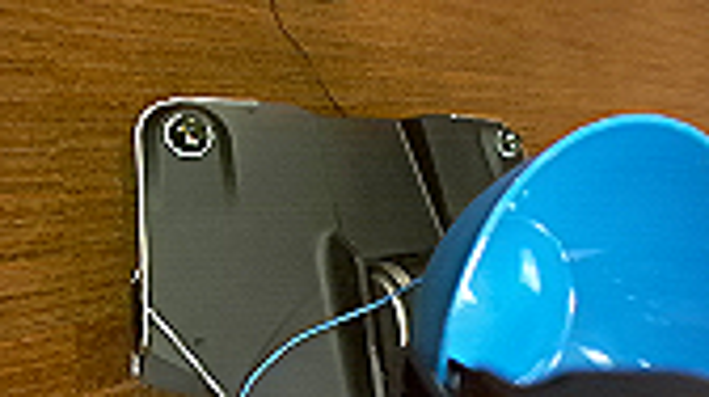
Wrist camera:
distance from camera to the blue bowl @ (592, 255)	18.6cm
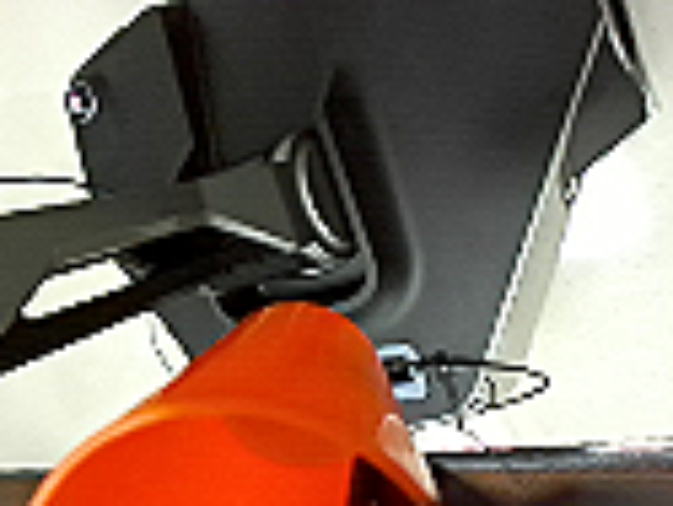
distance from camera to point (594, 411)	72.7cm
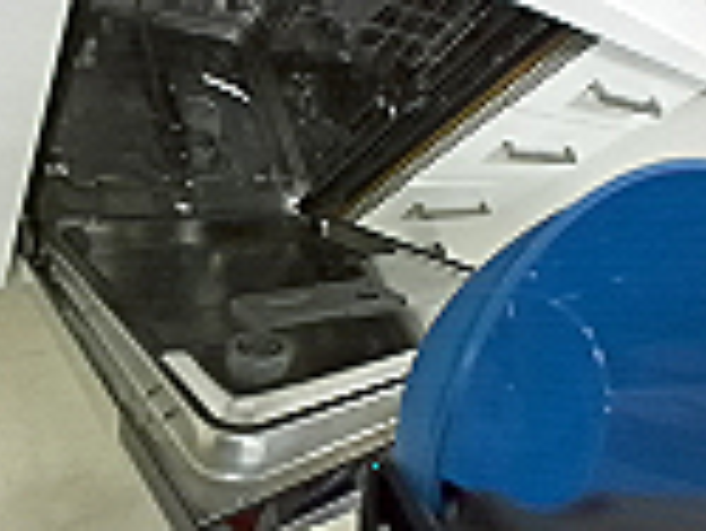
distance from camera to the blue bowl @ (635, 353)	22.4cm
